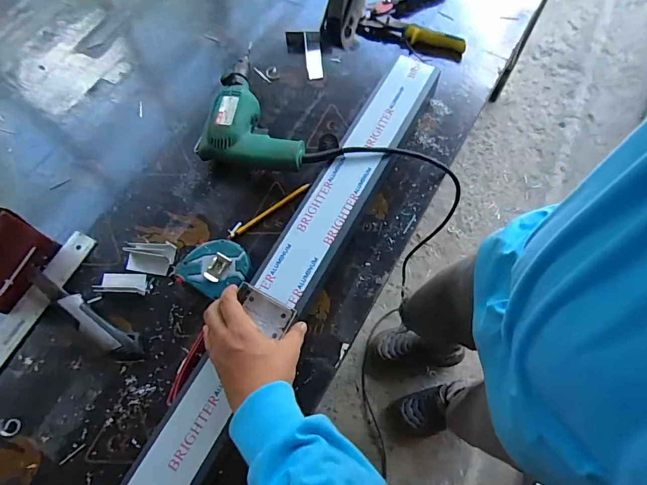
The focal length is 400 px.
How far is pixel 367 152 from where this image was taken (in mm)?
559

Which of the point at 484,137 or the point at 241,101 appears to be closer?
the point at 241,101

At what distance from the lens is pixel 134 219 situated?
0.590 m

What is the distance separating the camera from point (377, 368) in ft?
4.108

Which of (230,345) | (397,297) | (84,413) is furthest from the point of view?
(397,297)

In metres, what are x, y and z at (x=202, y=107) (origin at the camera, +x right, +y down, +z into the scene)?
(-0.196, -0.218, 0.647)

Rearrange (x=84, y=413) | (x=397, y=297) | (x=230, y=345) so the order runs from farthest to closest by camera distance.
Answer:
(x=397, y=297), (x=84, y=413), (x=230, y=345)

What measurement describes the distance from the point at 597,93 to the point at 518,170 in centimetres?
51.4

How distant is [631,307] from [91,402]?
1.829 feet

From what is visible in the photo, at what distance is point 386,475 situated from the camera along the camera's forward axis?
111.4cm

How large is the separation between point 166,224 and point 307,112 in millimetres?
284

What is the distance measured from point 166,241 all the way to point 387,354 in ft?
2.724

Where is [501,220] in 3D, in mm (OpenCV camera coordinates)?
(620, -78, 1400)

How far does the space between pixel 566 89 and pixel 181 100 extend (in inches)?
61.63

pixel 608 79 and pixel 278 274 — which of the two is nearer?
pixel 278 274

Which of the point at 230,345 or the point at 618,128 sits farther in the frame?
the point at 618,128

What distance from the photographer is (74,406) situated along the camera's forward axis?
492 millimetres

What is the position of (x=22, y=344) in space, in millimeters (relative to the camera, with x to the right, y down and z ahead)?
(-391, 133, 521)

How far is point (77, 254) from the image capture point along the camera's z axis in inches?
22.37

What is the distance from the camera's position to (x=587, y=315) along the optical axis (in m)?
0.267

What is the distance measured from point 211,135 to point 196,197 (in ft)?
0.308

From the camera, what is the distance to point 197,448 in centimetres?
43.0

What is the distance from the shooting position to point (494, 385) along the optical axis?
0.484 meters
